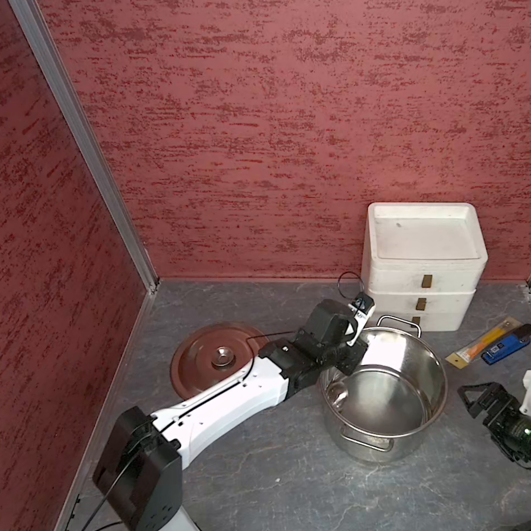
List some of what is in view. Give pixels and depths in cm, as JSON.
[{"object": "blue stapler", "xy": [520, 336], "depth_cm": 108.5}]
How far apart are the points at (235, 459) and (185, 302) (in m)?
0.508
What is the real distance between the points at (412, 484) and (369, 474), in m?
0.092
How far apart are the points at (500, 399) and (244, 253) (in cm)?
82.0
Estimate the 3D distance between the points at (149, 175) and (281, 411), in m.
0.668
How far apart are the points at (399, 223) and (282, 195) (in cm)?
31.0
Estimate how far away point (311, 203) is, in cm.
105.6
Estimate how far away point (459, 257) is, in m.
0.945
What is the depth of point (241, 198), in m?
1.045
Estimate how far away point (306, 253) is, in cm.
119.0
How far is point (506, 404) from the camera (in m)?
0.618
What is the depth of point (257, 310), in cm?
116.9
